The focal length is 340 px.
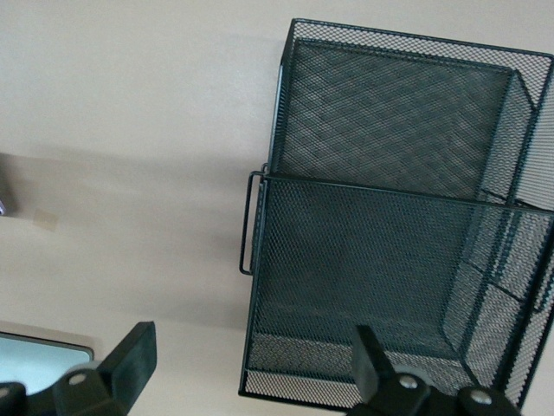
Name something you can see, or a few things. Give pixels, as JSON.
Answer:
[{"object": "mesh basket", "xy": [389, 261]}]

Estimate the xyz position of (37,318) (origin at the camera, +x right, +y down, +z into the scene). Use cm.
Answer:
(-33.6, 15.2, 46.2)

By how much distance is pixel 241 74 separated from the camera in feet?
1.24

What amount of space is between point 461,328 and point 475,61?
302 millimetres

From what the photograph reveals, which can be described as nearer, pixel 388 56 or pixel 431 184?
pixel 388 56

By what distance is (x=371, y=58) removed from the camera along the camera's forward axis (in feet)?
1.21

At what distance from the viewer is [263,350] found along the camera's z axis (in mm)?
353

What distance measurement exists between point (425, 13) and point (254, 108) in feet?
0.69

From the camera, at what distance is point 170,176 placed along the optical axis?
40.8cm

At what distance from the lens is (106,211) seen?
42.2cm

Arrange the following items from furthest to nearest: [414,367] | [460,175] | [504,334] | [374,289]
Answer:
[374,289] > [460,175] > [414,367] > [504,334]

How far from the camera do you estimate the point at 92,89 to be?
38.8 centimetres

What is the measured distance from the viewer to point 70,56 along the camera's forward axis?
1.249ft

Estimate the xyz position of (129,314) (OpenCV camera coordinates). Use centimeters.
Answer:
(-20.5, 14.3, 45.5)

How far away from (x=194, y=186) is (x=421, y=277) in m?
0.31

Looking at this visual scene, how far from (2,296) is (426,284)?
0.57m

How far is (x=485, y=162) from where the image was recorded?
0.39m

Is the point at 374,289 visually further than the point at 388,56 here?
Yes
